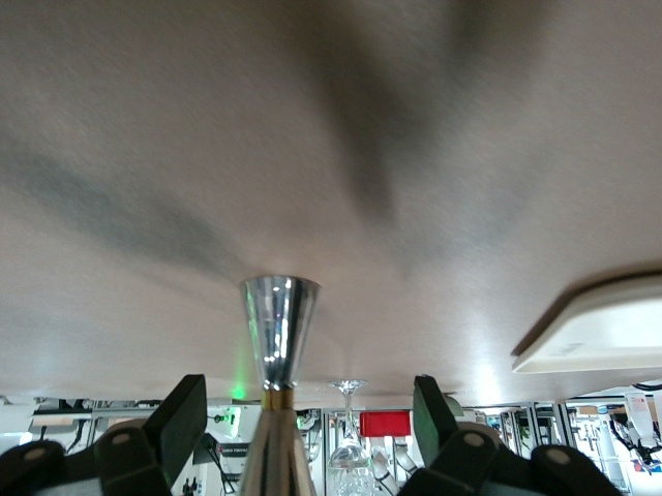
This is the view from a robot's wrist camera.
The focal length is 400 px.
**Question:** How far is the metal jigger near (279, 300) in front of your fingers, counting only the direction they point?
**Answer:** Close to 20mm.

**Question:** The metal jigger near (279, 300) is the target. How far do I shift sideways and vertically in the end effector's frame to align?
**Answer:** It's 14mm to the left and 39mm up in the gripper's frame.

